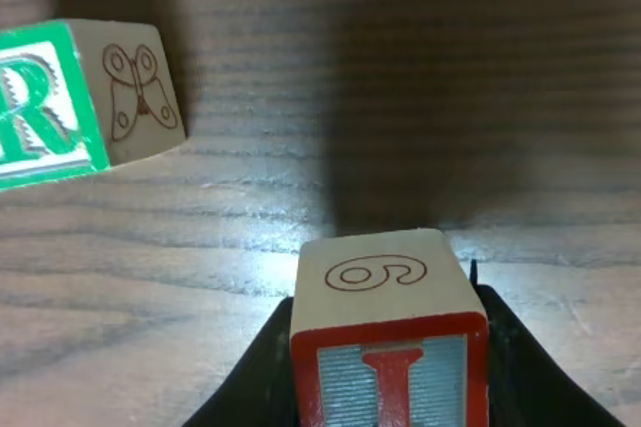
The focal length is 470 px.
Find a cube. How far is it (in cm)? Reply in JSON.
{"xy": [54, 93], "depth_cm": 8.3}
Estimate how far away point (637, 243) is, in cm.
11.3
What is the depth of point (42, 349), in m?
0.13
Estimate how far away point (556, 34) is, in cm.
10.3
